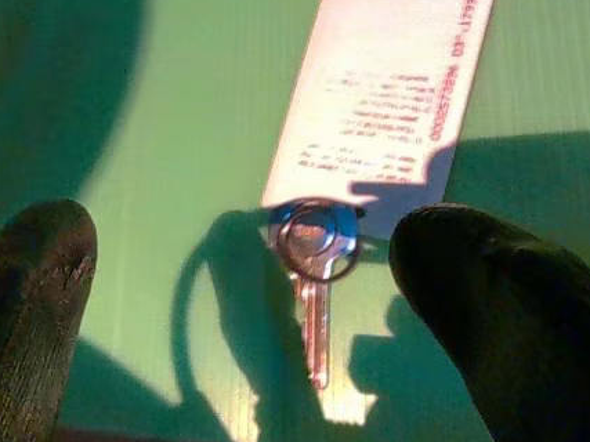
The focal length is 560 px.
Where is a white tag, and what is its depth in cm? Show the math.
Position in the image: (383, 84)
Endpoints: (302, 69), (463, 113)
Size in pixels = √((463 − 302)² + (113 − 69)²) = 167 px
Real size ≈ 5.1 cm
Depth = focal length × real size ÷ size in pixels = 560 × 5.1 ÷ 167 = 17.1 cm
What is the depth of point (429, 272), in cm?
9.5
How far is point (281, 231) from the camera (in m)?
0.173
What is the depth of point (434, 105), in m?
0.161
